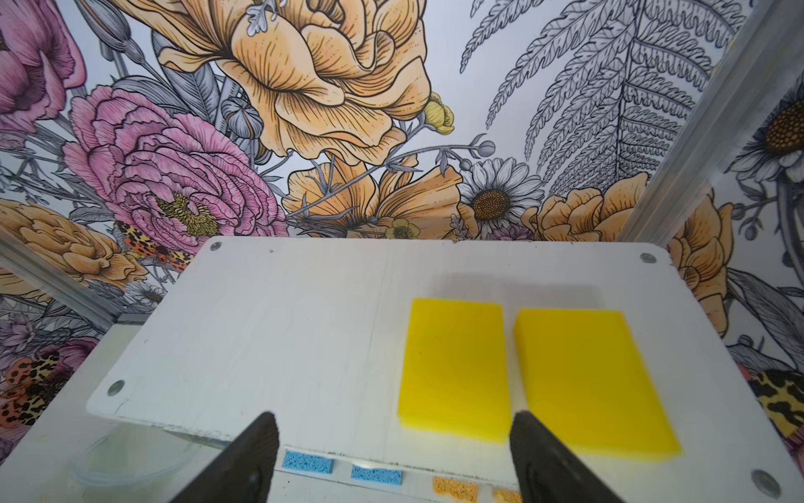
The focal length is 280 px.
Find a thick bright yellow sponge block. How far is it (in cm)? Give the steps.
Pixel: (453, 393)
Edge pixels: (404, 361), (506, 374)
Apparent span = √((506 − 404)² + (374 − 361)²) = 103 px
Physical span ≈ 6.8 cm
Depth = focal length × physical span ÷ apparent span = 280 × 6.8 ÷ 103 = 18.5 cm
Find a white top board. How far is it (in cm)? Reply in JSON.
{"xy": [274, 330], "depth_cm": 26.2}
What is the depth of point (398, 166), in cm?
38.7
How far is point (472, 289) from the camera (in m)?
0.263
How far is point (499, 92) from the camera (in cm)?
31.0
